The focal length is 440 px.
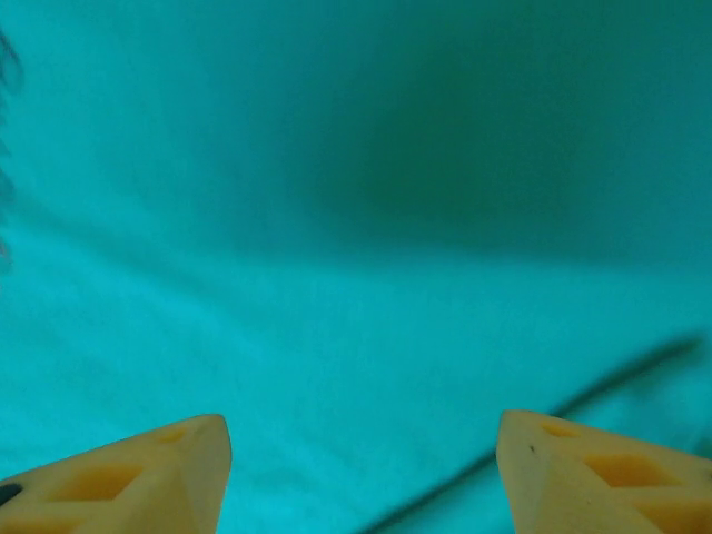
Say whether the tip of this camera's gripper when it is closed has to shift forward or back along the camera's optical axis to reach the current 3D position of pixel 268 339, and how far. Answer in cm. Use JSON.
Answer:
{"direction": "forward", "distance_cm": 5.0}

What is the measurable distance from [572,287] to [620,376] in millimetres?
36

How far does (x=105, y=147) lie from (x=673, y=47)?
0.17 metres

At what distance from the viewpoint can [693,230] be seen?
13.3 cm

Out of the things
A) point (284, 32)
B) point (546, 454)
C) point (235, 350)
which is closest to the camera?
point (546, 454)

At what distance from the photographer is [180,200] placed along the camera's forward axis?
13.4cm

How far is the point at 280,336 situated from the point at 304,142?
0.204ft

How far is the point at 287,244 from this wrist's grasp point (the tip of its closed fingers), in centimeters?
6.4

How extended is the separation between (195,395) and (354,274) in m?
0.07

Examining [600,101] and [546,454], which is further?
[600,101]

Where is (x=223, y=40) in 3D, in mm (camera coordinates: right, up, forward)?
(-39, 65, 123)

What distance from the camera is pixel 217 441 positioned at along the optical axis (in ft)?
0.28

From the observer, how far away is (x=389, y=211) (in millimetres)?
131

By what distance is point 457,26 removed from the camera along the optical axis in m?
0.12

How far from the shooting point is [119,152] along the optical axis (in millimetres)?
131

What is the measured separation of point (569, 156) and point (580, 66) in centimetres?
2.6

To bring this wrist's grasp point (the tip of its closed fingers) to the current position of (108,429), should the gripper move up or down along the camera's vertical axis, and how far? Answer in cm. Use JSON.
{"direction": "down", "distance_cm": 2.2}

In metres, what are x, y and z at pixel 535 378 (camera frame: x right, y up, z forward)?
(0.059, -0.037, 0.144)

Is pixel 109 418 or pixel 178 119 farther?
pixel 109 418

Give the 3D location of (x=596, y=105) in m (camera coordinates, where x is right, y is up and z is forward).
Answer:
(0.070, 0.048, 0.127)

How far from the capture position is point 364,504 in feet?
0.52

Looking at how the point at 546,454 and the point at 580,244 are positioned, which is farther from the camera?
the point at 580,244

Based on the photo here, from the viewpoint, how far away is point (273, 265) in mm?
136

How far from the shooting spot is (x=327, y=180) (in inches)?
5.21

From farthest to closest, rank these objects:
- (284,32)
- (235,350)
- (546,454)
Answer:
(235,350) → (284,32) → (546,454)

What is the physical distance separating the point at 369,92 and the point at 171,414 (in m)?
0.13

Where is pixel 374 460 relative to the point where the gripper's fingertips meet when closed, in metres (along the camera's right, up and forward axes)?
(0.004, -0.033, 0.059)
